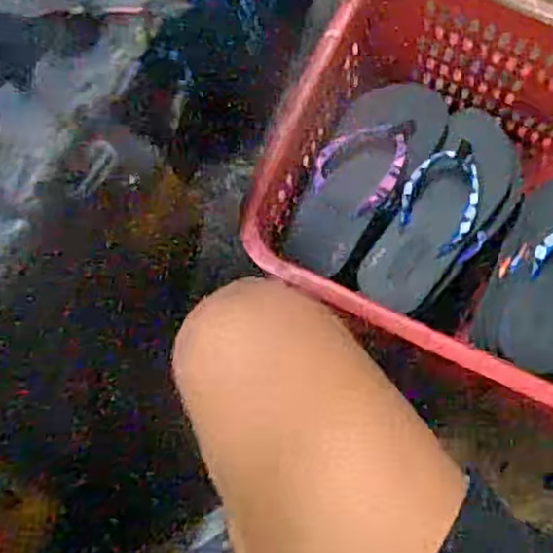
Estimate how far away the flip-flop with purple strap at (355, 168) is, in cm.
76.5
